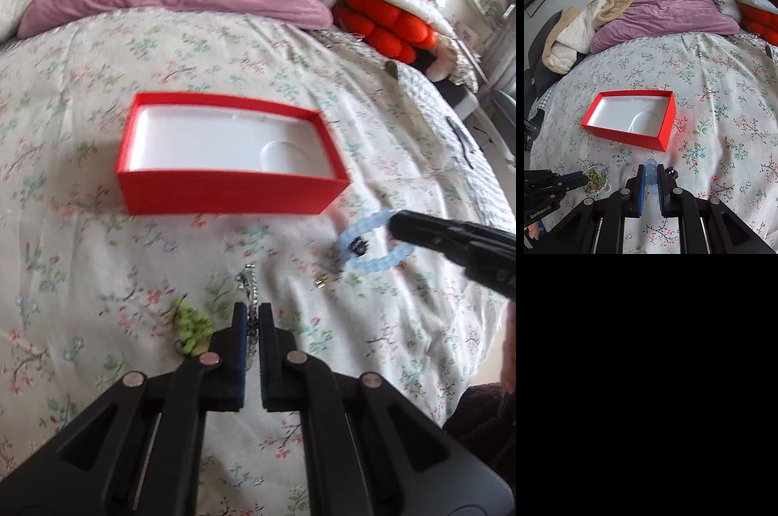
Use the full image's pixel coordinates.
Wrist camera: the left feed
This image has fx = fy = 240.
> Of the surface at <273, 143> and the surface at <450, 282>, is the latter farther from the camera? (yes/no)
yes
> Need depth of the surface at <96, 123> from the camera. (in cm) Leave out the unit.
18.2
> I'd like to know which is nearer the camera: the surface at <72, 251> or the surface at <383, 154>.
surface at <72, 251>
